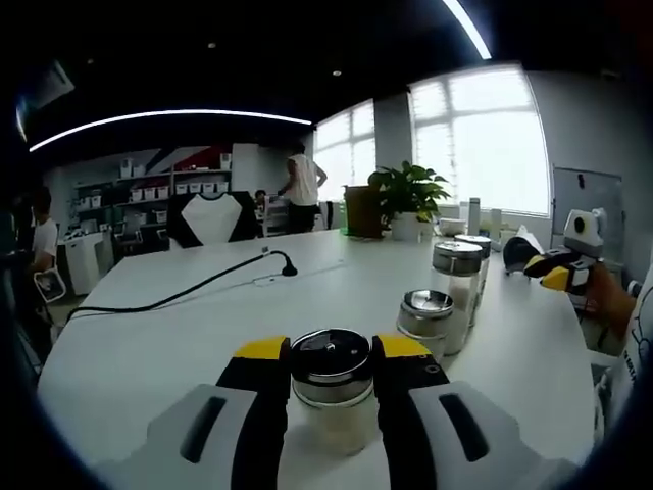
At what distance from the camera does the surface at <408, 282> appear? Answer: 44 centimetres
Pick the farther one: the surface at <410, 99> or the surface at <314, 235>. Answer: The surface at <410, 99>
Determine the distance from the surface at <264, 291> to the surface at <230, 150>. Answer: 532 centimetres
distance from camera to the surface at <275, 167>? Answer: 524 centimetres
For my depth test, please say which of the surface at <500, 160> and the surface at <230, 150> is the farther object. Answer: The surface at <230, 150>
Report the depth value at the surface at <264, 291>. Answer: 40 centimetres
